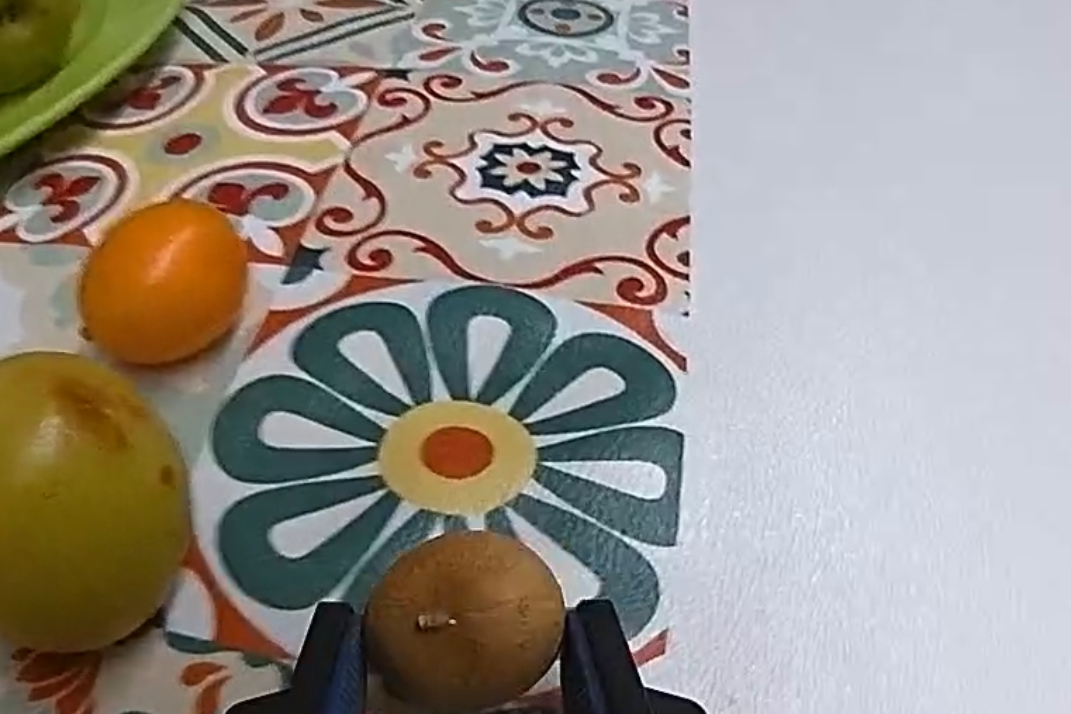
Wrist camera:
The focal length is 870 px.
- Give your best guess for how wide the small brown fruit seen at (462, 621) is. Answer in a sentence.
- The breadth of the small brown fruit seen at (462, 621) is about 2.7 cm.
